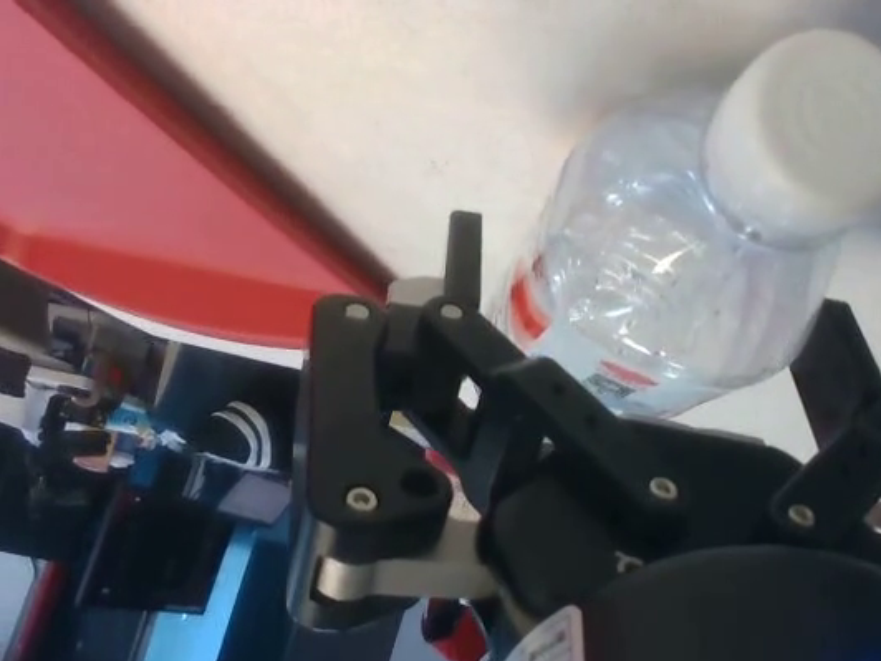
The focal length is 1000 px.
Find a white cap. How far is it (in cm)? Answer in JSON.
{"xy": [813, 133], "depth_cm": 16.2}
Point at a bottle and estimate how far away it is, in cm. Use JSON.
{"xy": [669, 282], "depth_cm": 19.9}
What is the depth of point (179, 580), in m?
3.066
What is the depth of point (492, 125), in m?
0.269
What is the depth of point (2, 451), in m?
2.327
